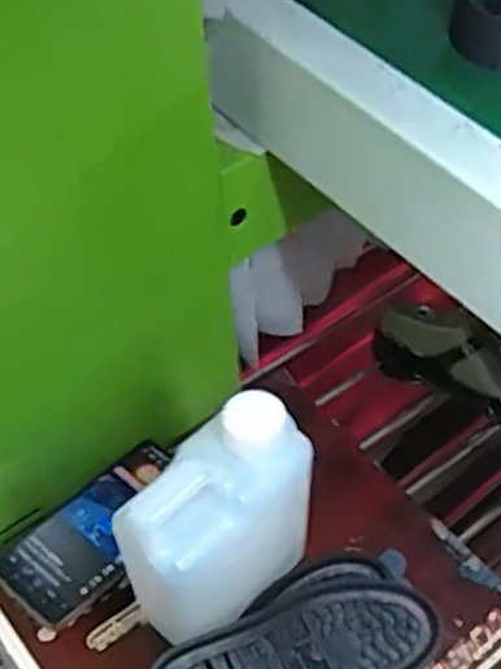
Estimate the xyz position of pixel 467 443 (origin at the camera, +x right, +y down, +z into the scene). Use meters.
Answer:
(0.210, 0.105, 0.791)

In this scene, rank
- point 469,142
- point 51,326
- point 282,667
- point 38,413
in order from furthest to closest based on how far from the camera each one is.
1. point 38,413
2. point 51,326
3. point 282,667
4. point 469,142

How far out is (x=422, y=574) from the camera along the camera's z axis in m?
0.66

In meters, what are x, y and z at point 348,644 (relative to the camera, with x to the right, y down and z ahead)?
(0.070, 0.222, 0.575)

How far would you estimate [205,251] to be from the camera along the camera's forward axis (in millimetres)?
627

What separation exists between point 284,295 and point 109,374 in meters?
0.19

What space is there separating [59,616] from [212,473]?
0.20 meters

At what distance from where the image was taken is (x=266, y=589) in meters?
0.62

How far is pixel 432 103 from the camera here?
48.0 cm

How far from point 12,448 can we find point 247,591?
23.6 centimetres

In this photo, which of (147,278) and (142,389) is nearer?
(147,278)

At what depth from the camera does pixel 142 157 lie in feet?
1.73

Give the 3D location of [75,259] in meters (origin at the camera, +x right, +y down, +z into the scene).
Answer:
(-0.113, -0.047, 0.574)

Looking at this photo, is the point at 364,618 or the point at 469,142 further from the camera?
the point at 364,618

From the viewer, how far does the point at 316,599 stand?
1.940 feet

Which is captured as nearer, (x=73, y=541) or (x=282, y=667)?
(x=282, y=667)

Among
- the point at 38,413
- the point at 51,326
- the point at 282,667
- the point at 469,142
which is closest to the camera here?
the point at 469,142

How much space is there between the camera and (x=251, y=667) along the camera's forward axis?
55.2 centimetres

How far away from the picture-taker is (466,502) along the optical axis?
0.75 m

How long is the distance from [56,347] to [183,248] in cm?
12.0

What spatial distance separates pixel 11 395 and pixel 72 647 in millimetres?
200

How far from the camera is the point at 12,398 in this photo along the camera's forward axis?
2.149 feet

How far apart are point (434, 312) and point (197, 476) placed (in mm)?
354
